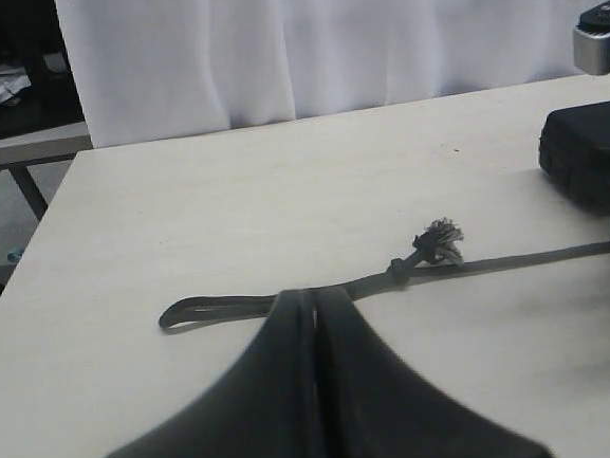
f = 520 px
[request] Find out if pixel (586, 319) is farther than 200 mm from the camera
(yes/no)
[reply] Yes
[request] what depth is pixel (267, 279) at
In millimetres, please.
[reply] 415
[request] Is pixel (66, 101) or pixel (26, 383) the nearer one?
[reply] pixel (26, 383)
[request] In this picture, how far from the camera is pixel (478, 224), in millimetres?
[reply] 443
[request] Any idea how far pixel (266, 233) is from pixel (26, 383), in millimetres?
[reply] 212
